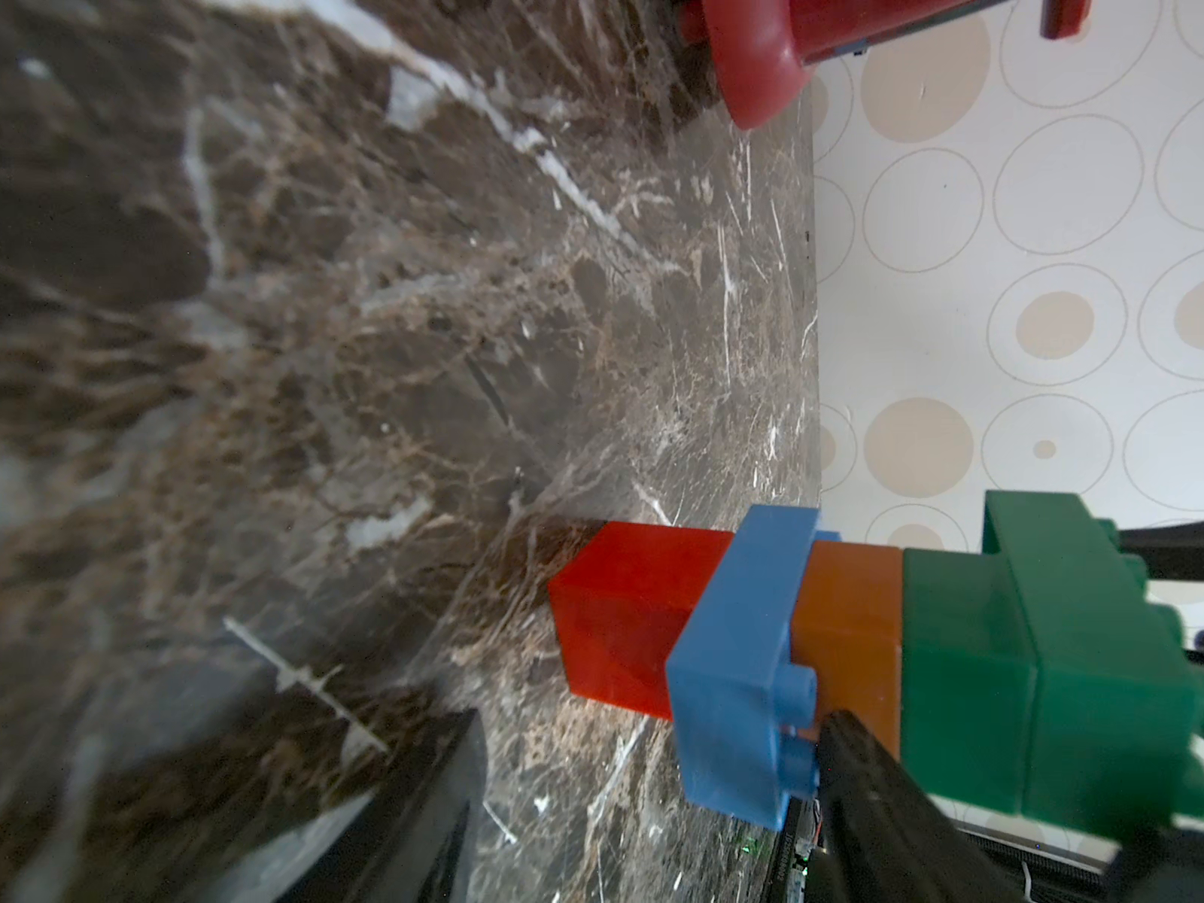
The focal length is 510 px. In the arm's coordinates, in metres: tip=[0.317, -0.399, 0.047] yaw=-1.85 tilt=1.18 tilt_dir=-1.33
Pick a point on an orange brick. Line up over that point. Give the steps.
Orange brick: at (850, 597)
Where the gripper would land: (645, 737)
Offset right in the picture ≈ 0.023 m
Offset up in the picture ≈ 0.023 m
Picture right, in the arm's axes = (cos(yaw), sin(yaw)) = (cos(-1.85), sin(-1.85)) = (-0.276, -0.961)
Picture up, in the arm's axes = (-sin(yaw), cos(yaw)) = (0.961, -0.276)
Move = offset right × picture right + offset up × picture up = 0.023 × (-0.276, -0.961) + 0.023 × (0.961, -0.276) = (0.016, -0.028) m
Target = tip + move = (0.317, -0.399) + (0.016, -0.028) = (0.333, -0.427) m
Length of the move = √(0.016² + (-0.028)²) = 0.032 m
Lined up before moving (within 0.02 m)? 0.032 ≥ 0.02, so no
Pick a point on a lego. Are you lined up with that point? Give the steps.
Lego: at (745, 697)
Where the gripper would land: (645, 737)
Offset right in the picture ≈ -0.002 m
Offset up in the picture ≈ 0.011 m
Picture right, in the arm's axes = (cos(yaw), sin(yaw)) = (cos(-1.85), sin(-1.85)) = (-0.276, -0.961)
Picture up, in the arm's axes = (-sin(yaw), cos(yaw)) = (0.961, -0.276)
Move = offset right × picture right + offset up × picture up = -0.002 × (-0.276, -0.961) + 0.011 × (0.961, -0.276) = (0.011, -0.001) m
Target = tip + move = (0.317, -0.399) + (0.011, -0.001) = (0.328, -0.400) m
Length of the move = √(0.011² + (-0.001)²) = 0.011 m
Lined up (within 0.02 m)? 0.011 < 0.02, so yes
